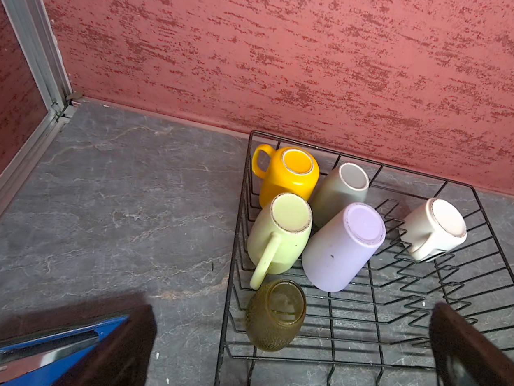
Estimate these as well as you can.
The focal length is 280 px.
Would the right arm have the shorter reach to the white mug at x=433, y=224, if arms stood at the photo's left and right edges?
yes

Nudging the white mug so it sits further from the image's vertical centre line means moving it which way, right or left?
right

